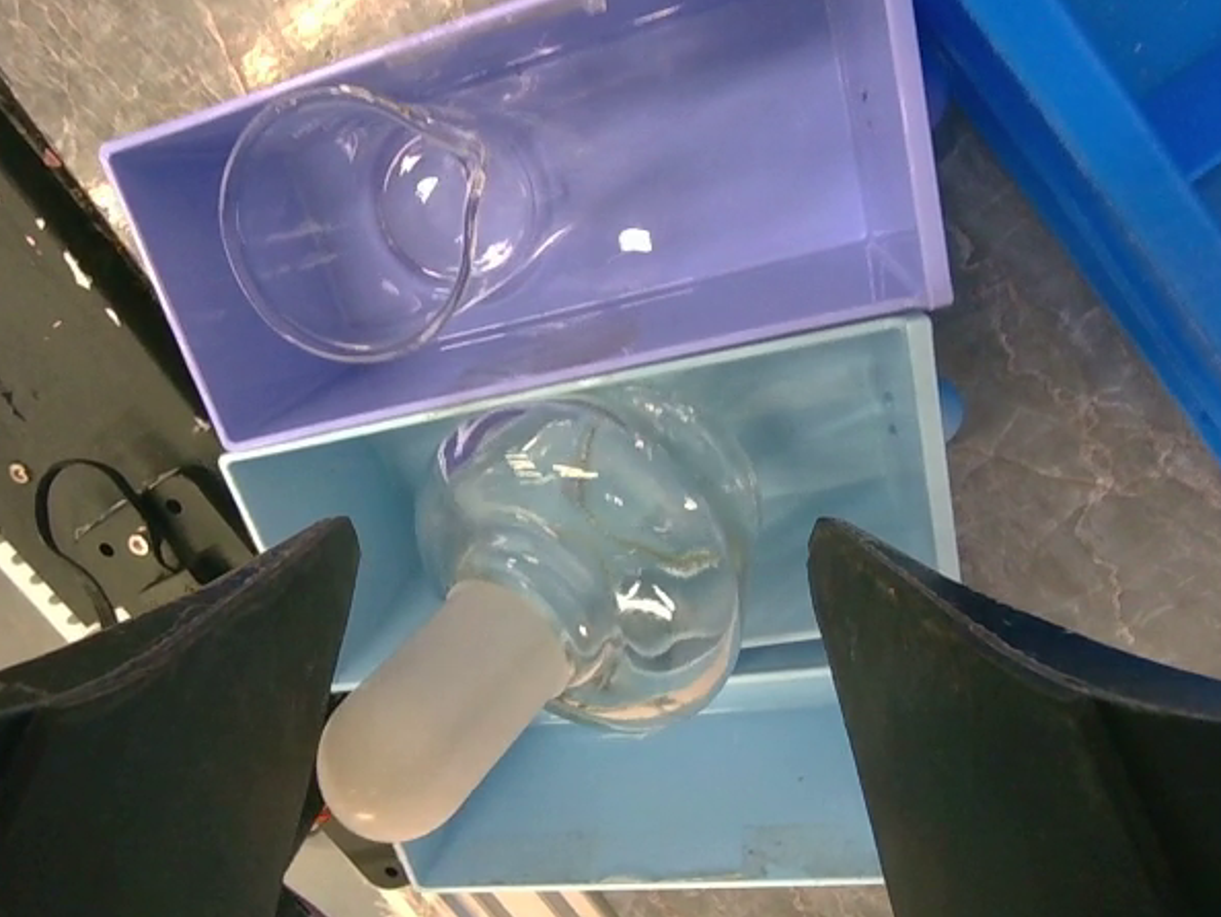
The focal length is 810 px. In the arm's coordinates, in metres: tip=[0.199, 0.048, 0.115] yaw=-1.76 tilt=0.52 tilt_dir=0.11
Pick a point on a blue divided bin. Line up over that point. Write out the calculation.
Blue divided bin: at (1131, 159)
Spot straight below the gripper: (639, 375)
Error right in the image ~ 0.087 m
Error up in the image ~ 0.068 m
Image right, in the arm's axes = (cos(yaw), sin(yaw)) = (cos(-1.76), sin(-1.76)) = (-0.188, -0.982)
Image up, in the arm's axes = (-sin(yaw), cos(yaw)) = (0.982, -0.188)
Move = error right * image right + error up * image up = 0.087 * (-0.188, -0.982) + 0.068 * (0.982, -0.188) = (0.050, -0.098) m
New position = tip + move = (0.199, 0.048) + (0.050, -0.098) = (0.249, -0.050) m
Distance to move = sqrt(0.050**2 + (-0.098)**2) = 0.110 m
Already lined up (within 0.02 m)? 0.110 >= 0.02, so no
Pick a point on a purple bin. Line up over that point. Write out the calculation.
Purple bin: at (724, 83)
Spot straight below the gripper: (639, 375)
Error right in the image ~ 0.021 m
Error up in the image ~ 0.082 m
Image right, in the arm's axes = (cos(yaw), sin(yaw)) = (cos(-1.76), sin(-1.76)) = (-0.188, -0.982)
Image up, in the arm's axes = (-sin(yaw), cos(yaw)) = (0.982, -0.188)
Move = error right * image right + error up * image up = 0.021 * (-0.188, -0.982) + 0.082 * (0.982, -0.188) = (0.077, -0.036) m
New position = tip + move = (0.199, 0.048) + (0.077, -0.036) = (0.276, 0.012) m
Distance to move = sqrt(0.077**2 + (-0.036)**2) = 0.085 m
Already lined up (within 0.02 m)? 0.085 >= 0.02, so no
